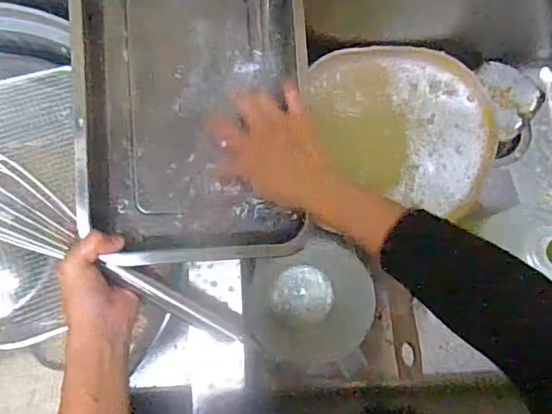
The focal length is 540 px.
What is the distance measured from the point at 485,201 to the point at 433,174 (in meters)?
0.141

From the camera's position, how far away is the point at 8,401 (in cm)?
56.4

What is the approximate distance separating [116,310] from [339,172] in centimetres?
44.2

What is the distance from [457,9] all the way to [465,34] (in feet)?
0.136

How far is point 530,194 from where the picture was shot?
2.788 ft

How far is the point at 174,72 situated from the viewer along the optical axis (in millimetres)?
534

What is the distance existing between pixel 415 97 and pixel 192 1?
388 mm

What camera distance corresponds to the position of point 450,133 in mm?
790

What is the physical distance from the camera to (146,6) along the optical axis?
0.534 m

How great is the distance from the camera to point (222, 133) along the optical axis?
52.6cm

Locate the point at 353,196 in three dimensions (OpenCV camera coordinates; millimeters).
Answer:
(116, -15, 792)

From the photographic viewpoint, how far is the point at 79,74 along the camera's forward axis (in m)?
0.462

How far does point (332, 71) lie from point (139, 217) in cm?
41.1

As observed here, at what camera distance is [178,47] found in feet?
1.763

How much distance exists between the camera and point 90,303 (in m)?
0.432

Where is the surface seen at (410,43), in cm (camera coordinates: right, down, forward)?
(20.9, -25.2, 83.1)

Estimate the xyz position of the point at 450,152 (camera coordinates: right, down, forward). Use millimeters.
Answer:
(258, -79, 787)

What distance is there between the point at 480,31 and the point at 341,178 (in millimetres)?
317
